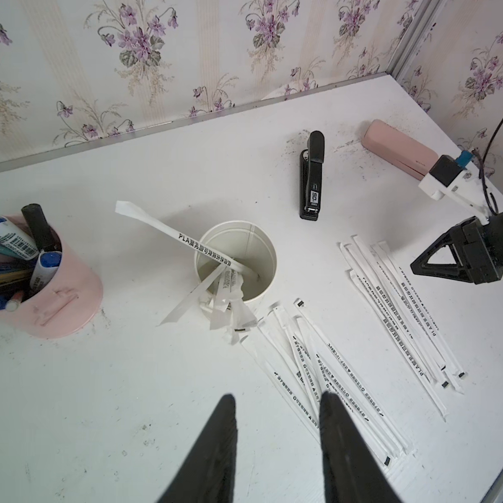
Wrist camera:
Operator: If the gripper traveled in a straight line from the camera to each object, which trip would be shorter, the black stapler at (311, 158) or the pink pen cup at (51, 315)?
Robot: the pink pen cup
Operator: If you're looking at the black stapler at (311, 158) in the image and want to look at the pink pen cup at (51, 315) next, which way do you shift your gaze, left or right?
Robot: left
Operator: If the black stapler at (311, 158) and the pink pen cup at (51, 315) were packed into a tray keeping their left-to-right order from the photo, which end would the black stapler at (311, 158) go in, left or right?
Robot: right
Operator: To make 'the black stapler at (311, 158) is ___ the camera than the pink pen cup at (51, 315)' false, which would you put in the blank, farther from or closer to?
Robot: closer to
